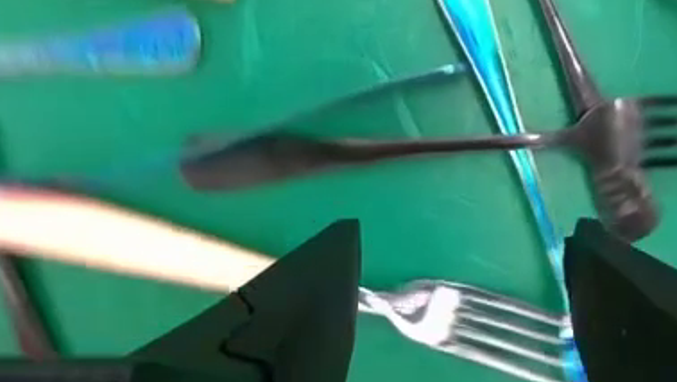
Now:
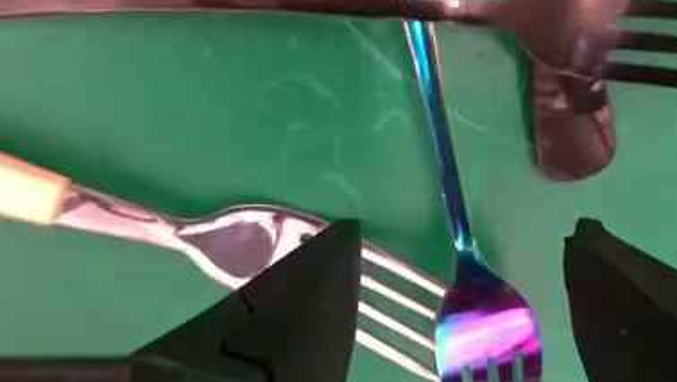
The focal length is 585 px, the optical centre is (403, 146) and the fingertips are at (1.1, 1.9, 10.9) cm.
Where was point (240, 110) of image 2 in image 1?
[413, 219]
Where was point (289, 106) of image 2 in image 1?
[443, 214]
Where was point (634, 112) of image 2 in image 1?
[666, 187]
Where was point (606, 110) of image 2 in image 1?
[646, 189]
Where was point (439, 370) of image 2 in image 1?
out of view
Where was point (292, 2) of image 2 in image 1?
[440, 148]
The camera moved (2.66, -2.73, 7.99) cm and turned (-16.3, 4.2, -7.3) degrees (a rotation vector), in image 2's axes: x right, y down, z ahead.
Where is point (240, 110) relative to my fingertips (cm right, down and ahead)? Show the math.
In image 1: (413, 219)
Lens distortion: small
With the camera's turn undone = (413, 219) rotated by (16.3, -4.2, 7.3) degrees = (371, 50)
Parallax in x = 371 - 240 = 131 px
Pixels from centre = 371 - 403 = -32 px
Depth = (focal length * move right - pixels from centre * move ahead) / parallax = (585 * 2.66 - (-32) * 7.99) / 131 = (1556.1 - (-255.68)) / 131 = 1811.78 / 131 = 13.8 cm
Right of the camera = (x - centre x) * depth / focal length = (240 - 403) * 13.8 / 585 = -3.8 cm
Down from the camera = (y - centre y) * depth / focal length = (110 - 146) * 13.8 / 585 = -0.8 cm
Offset = (right, down, depth) - fingertips = (-3.8, -0.8, 13.8) - (1.1, 1.9, 10.9) = (-4.9, -2.7, 2.9) cm
Would the fingertips close on that exact spot? no
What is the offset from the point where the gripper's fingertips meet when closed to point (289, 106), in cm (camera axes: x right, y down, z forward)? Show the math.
In image 1: (443, 214)
Lens distortion: small
With the camera's turn undone = (443, 214) rotated by (16.3, -4.2, 7.3) degrees = (402, 49)
Parallax in x = 402 - 289 = 113 px
Pixels from centre = 402 - 403 = -1 px
Depth = (focal length * move right - pixels from centre * move ahead) / parallax = (585 * 2.66 - (-1) * 7.99) / 113 = (1556.1 - (-7.99)) / 113 = 1564.09 / 113 = 13.8 cm
Right of the camera = (x - centre x) * depth / focal length = (289 - 403) * 13.8 / 585 = -2.7 cm
Down from the camera = (y - centre y) * depth / focal length = (106 - 146) * 13.8 / 585 = -0.9 cm
Offset = (right, down, depth) - fingertips = (-2.7, -0.9, 13.8) - (1.1, 1.9, 10.9) = (-3.8, -2.8, 2.9) cm
Would the fingertips close on that exact spot? no
